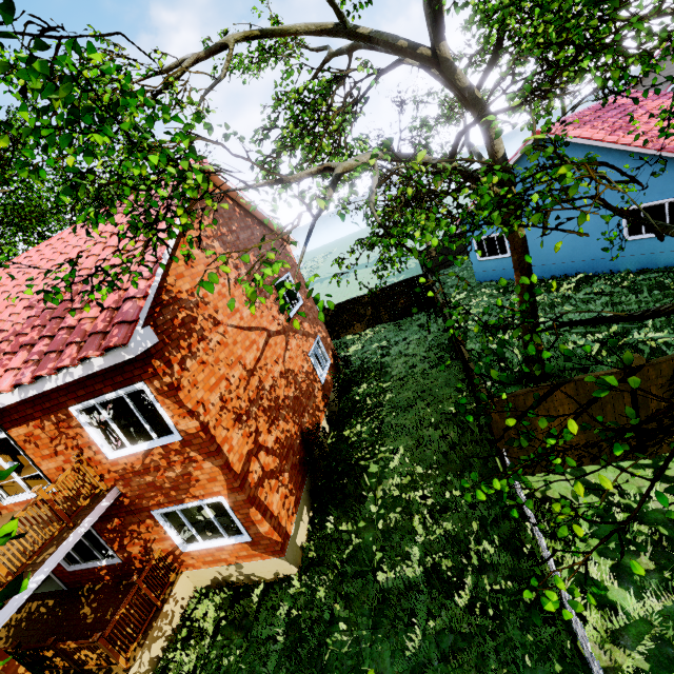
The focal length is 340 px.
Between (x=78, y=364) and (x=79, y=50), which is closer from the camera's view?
(x=79, y=50)

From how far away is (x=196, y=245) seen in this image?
836cm

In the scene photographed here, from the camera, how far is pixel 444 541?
24.1ft

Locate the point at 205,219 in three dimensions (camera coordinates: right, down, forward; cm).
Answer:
(-356, -319, 915)

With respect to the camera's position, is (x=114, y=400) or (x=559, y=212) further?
(x=559, y=212)

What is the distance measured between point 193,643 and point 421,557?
17.8 ft

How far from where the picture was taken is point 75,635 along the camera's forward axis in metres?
8.16

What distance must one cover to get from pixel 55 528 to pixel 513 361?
1371 cm

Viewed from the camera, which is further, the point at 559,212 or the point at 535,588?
the point at 559,212

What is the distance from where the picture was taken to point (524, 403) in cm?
738

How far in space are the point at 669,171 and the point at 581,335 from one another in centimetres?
705

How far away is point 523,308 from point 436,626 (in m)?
5.86

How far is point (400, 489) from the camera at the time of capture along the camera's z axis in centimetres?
923

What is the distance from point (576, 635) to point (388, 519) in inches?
160

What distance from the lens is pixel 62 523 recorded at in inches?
262

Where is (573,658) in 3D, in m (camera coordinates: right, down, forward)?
(3.52, 4.78, 5.01)

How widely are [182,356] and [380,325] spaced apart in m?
15.1

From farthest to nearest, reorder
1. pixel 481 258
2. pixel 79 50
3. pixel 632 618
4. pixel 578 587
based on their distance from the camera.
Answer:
pixel 481 258
pixel 578 587
pixel 632 618
pixel 79 50

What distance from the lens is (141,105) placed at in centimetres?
633

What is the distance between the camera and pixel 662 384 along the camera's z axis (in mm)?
6727

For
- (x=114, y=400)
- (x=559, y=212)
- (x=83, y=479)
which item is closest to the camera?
(x=83, y=479)

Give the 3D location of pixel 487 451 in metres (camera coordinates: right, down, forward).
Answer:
(3.95, 3.00, 8.86)

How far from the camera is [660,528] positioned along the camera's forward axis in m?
6.16
